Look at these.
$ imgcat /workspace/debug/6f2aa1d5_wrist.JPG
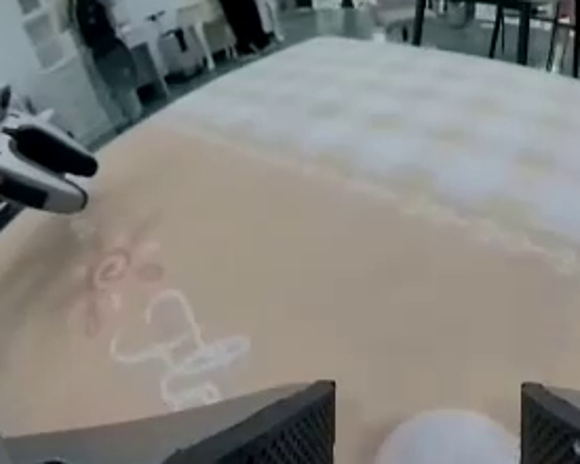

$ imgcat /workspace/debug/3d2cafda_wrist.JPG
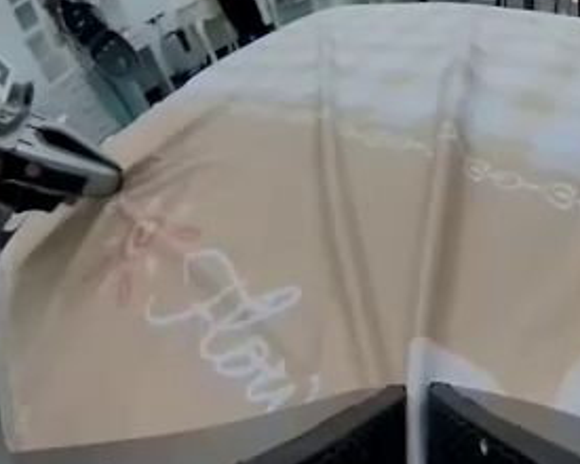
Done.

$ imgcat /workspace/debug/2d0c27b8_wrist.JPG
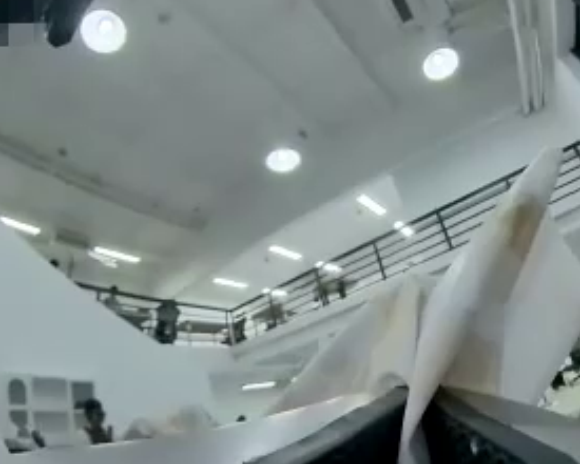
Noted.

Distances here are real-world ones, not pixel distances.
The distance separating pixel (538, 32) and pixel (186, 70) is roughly 510.0 centimetres.
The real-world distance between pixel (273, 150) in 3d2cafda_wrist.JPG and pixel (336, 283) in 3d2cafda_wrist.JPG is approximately 14.3 centimetres.
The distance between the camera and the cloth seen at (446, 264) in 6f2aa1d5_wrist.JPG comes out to 16.4 centimetres.
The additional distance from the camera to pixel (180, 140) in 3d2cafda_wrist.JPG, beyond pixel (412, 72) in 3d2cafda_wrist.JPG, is 9.1 centimetres.
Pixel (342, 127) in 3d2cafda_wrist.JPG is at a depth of 24.3 centimetres.
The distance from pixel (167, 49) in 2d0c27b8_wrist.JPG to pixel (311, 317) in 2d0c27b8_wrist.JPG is 467.8 centimetres.
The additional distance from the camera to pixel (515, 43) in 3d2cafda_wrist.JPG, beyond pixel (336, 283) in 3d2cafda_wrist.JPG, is 9.0 centimetres.
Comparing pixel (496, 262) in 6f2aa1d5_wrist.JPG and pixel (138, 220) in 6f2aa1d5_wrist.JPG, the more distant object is pixel (138, 220) in 6f2aa1d5_wrist.JPG.
